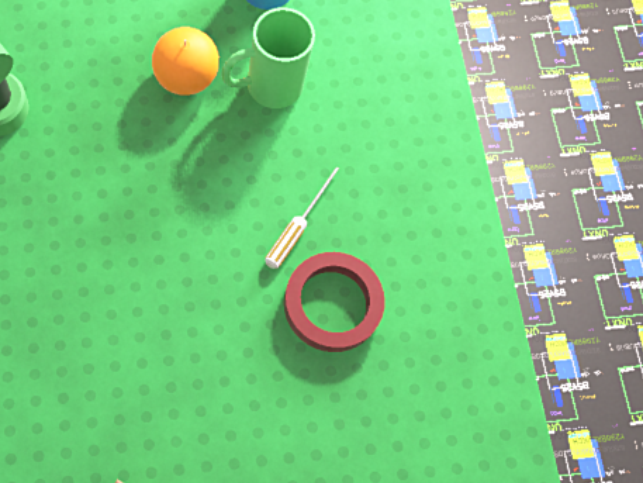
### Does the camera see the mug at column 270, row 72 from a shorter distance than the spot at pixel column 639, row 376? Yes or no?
Yes

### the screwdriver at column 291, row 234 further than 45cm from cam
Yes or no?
Yes

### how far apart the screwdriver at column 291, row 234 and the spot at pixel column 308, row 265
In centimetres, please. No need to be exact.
~4cm

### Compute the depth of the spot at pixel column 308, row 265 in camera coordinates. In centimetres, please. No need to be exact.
~103cm

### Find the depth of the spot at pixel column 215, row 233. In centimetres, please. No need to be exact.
~106cm

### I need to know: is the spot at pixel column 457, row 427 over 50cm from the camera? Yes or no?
Yes

